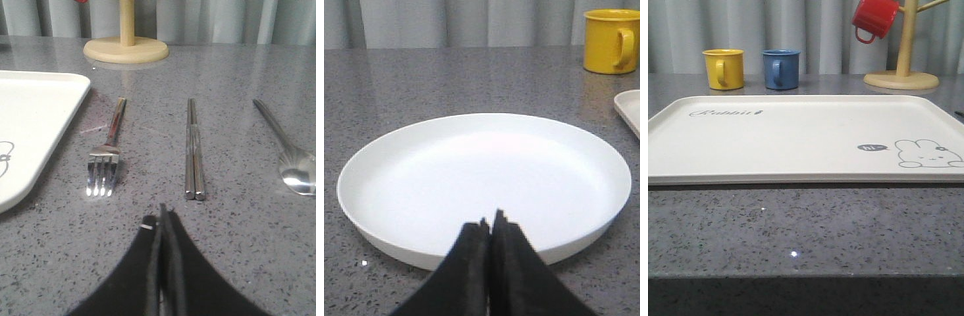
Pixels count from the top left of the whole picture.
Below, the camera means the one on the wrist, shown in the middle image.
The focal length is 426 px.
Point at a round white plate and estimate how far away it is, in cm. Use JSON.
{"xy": [482, 185], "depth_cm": 29.8}
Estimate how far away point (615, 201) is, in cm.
25.4
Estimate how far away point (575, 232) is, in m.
0.243
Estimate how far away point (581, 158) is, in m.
0.316
